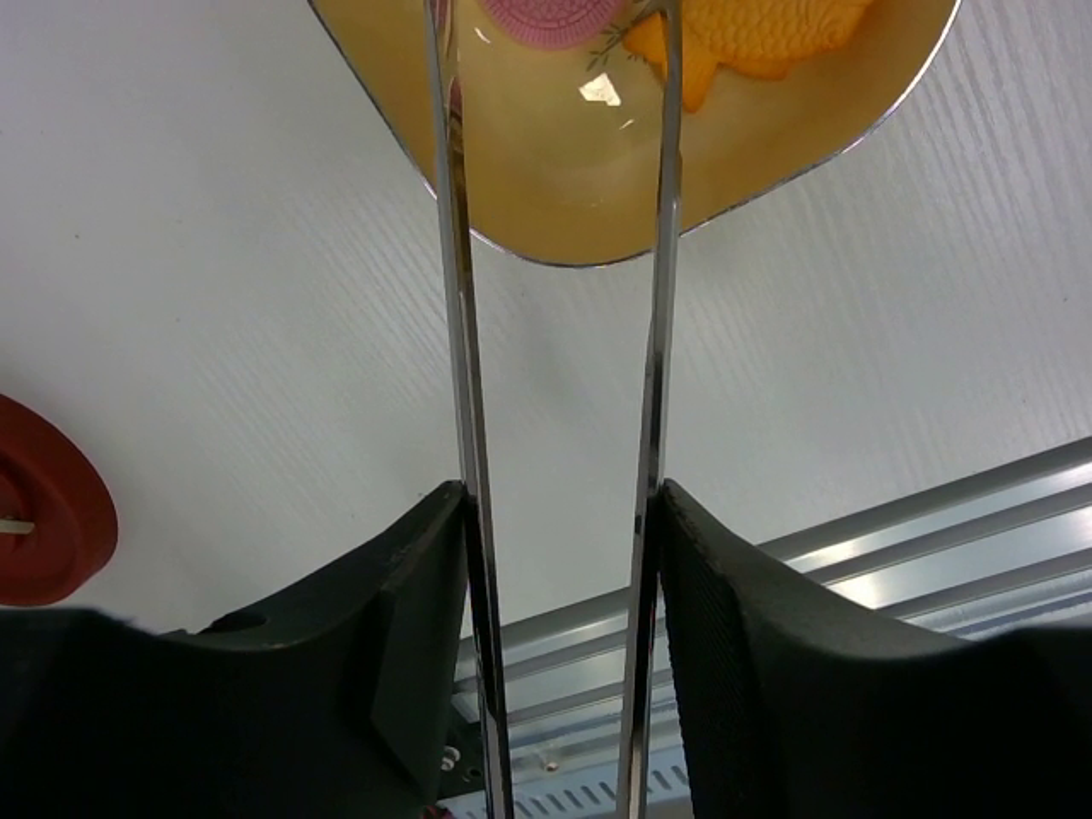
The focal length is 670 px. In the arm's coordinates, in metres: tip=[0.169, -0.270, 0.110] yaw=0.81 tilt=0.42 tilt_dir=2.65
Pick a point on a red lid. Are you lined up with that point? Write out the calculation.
Red lid: pixel (52, 490)
Spot straight below the gripper: (594, 342)
Gap right in the picture ≈ -0.232 m
Gap up in the picture ≈ -0.071 m
Picture right, in the arm's axes = (cos(yaw), sin(yaw)) = (cos(0.81), sin(0.81)) = (0.689, 0.724)
Picture up, in the arm's axes = (-sin(yaw), cos(yaw)) = (-0.724, 0.689)
Move = gap right × picture right + gap up × picture up = -0.232 × (0.689, 0.724) + (-0.071) × (-0.724, 0.689) = (-0.108, -0.217) m
New position = tip + move = (0.169, -0.270) + (-0.108, -0.217) = (0.061, -0.487) m
Distance to move = √((-0.108)² + (-0.217)²) = 0.242 m
Lined up (within 0.02 m)? 0.242 ≥ 0.02, so no
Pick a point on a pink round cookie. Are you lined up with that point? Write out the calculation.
Pink round cookie: pixel (543, 24)
Spot straight below the gripper: (594, 342)
Gap right in the picture ≈ -0.015 m
Gap up in the picture ≈ 0.099 m
Picture right, in the arm's axes = (cos(yaw), sin(yaw)) = (cos(0.81), sin(0.81)) = (0.689, 0.724)
Picture up, in the arm's axes = (-sin(yaw), cos(yaw)) = (-0.724, 0.689)
Move = gap right × picture right + gap up × picture up = -0.015 × (0.689, 0.724) + 0.099 × (-0.724, 0.689) = (-0.082, 0.057) m
New position = tip + move = (0.169, -0.270) + (-0.082, 0.057) = (0.087, -0.213) m
Distance to move = √((-0.082)² + 0.057²) = 0.100 m
Lined up (within 0.02 m)? 0.100 ≥ 0.02, so no
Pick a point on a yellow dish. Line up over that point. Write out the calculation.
Yellow dish: pixel (558, 123)
Spot straight below the gripper: (594, 342)
Gap right in the picture ≈ -0.011 m
Gap up in the picture ≈ 0.072 m
Picture right, in the arm's axes = (cos(yaw), sin(yaw)) = (cos(0.81), sin(0.81)) = (0.689, 0.724)
Picture up, in the arm's axes = (-sin(yaw), cos(yaw)) = (-0.724, 0.689)
Move = gap right × picture right + gap up × picture up = -0.011 × (0.689, 0.724) + 0.072 × (-0.724, 0.689) = (-0.060, 0.042) m
New position = tip + move = (0.169, -0.270) + (-0.060, 0.042) = (0.109, -0.228) m
Distance to move = √((-0.060)² + 0.042²) = 0.073 m
Lined up before moving (within 0.02 m)? 0.073 ≥ 0.02, so no
